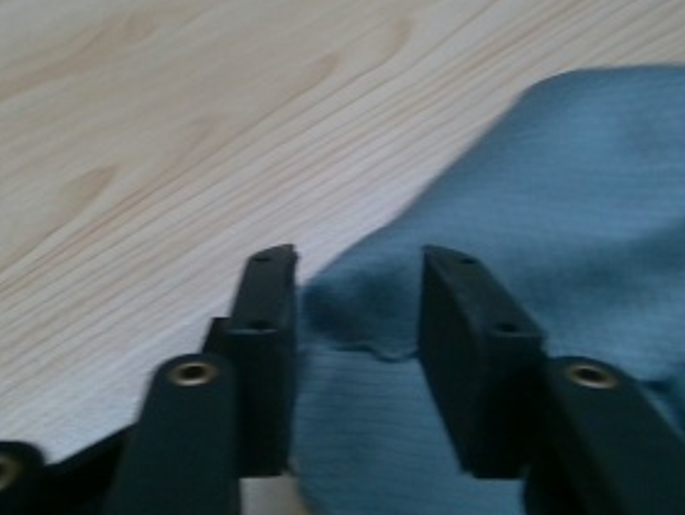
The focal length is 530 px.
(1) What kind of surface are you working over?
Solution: A light wood-grain surface
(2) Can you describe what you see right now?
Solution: My two dark gripper fingers are over a crumpled blue cloth lying on a light surface with wood grain.
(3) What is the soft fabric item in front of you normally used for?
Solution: Wiping or drying things
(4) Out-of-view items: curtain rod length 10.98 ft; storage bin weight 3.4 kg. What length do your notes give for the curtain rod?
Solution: The curtain rod is listed as 10.98 ft long.
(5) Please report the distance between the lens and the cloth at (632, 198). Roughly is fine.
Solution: 153 mm
